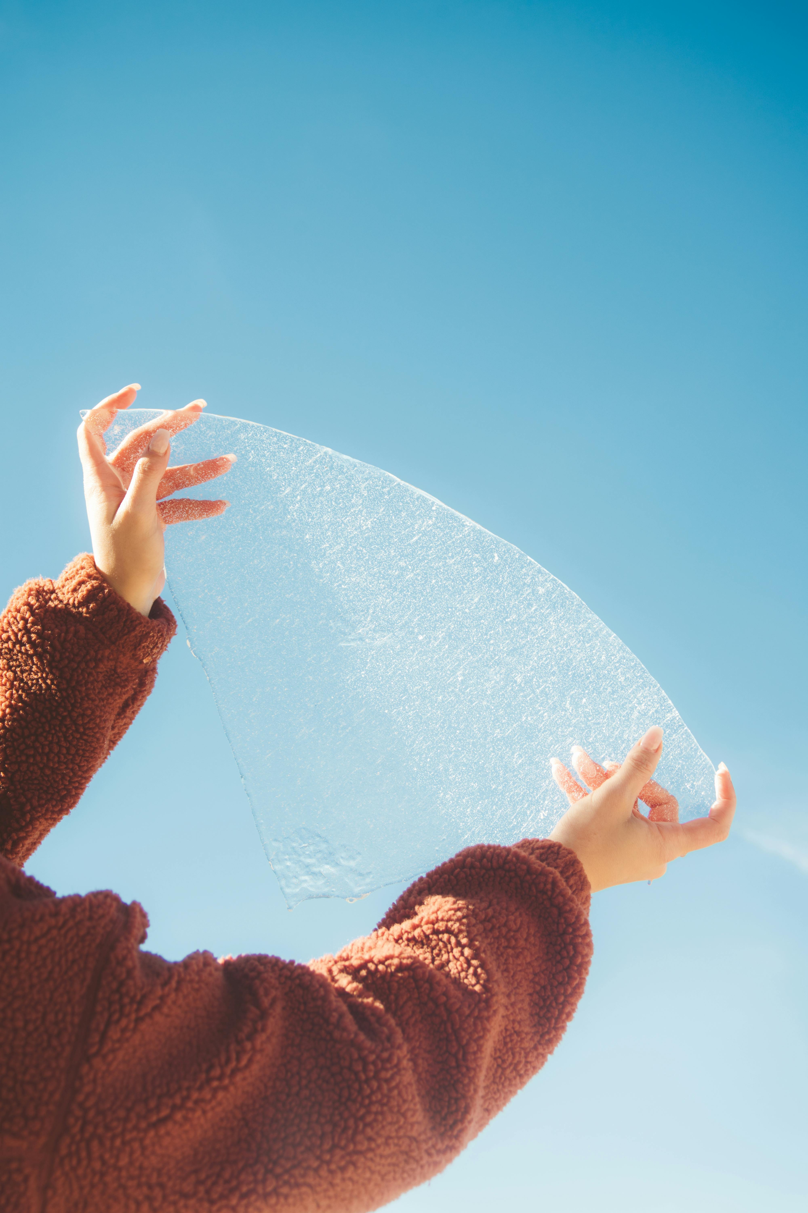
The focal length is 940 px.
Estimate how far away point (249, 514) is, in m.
0.767
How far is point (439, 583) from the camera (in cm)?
76.4
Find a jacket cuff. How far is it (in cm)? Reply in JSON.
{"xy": [115, 613], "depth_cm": 55.9}
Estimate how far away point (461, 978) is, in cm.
46.6
